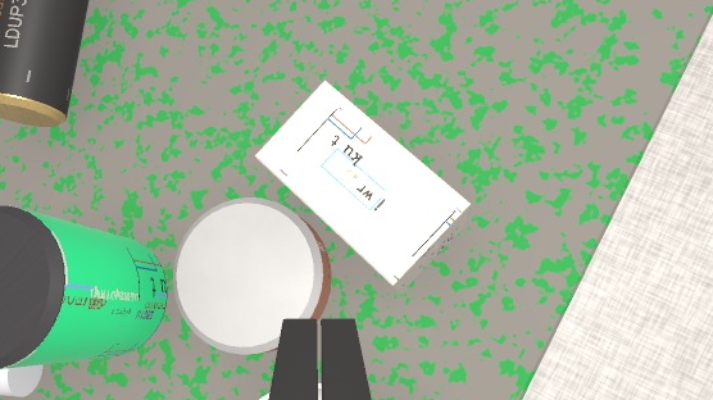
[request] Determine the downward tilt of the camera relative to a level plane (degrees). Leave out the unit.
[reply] 76
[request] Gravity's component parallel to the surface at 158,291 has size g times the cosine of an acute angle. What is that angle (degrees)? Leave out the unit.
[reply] 0
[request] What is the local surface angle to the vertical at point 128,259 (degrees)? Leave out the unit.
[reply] 0
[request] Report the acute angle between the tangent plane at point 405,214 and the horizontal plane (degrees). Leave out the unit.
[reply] 0
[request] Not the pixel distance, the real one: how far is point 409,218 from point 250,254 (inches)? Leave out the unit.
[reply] 4
